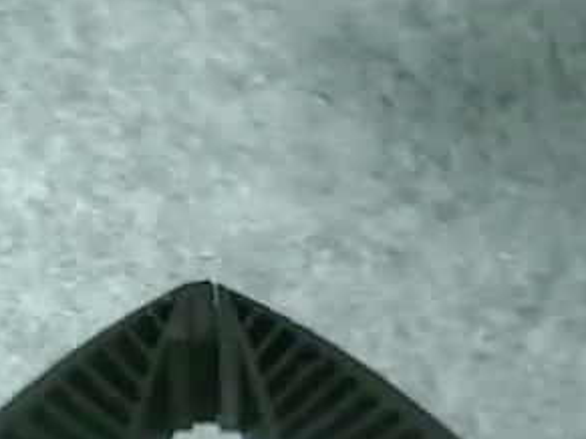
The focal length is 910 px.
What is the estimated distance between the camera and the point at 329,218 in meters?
0.195

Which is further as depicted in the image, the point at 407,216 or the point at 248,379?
the point at 407,216

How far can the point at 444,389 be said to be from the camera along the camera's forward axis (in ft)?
0.674

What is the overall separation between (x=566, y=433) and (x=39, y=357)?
0.389 feet

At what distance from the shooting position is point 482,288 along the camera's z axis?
200 millimetres

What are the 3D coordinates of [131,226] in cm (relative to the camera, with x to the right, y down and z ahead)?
(-3.5, 0.2, 19.6)

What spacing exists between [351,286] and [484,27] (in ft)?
0.203

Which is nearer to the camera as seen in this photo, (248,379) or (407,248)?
(248,379)

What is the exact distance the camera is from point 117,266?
19.8 centimetres

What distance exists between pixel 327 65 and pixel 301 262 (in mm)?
43

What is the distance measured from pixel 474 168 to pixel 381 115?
0.023 meters

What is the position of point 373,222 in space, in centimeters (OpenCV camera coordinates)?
(1.7, 0.1, 19.6)

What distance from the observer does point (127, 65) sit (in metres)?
0.186

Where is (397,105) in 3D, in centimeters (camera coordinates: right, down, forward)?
(2.2, -2.4, 18.9)

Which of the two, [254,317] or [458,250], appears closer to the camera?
[254,317]

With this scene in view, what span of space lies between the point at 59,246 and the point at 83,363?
9.0 centimetres

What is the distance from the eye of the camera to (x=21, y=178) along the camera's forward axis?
0.632ft

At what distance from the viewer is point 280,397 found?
4.24 inches

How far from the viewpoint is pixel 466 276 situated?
0.653 feet

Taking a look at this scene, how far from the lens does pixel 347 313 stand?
201 millimetres

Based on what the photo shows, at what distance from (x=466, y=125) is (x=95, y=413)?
11.3cm
